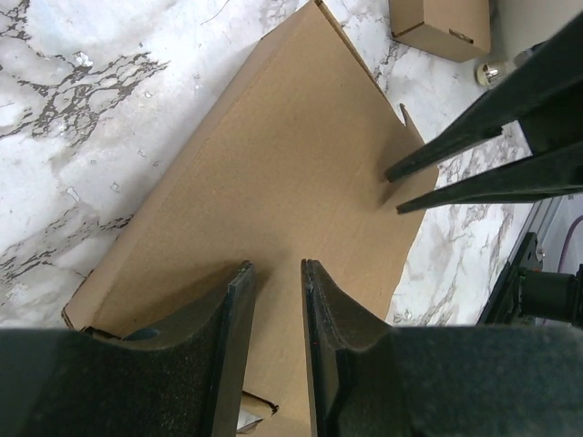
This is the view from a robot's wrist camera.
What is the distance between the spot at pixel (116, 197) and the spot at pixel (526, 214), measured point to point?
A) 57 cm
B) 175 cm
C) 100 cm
A) 57 cm
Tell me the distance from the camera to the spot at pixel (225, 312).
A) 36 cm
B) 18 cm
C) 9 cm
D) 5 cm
C) 9 cm
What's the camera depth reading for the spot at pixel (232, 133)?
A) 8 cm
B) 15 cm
B) 15 cm
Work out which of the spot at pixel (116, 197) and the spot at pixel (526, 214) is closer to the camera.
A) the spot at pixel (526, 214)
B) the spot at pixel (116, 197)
B) the spot at pixel (116, 197)
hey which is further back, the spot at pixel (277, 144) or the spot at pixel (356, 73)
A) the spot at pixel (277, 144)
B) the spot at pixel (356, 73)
B) the spot at pixel (356, 73)
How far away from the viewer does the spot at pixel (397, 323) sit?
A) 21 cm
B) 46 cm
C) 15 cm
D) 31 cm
D) 31 cm
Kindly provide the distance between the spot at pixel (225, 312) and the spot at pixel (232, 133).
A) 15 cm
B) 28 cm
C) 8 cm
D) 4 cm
C) 8 cm
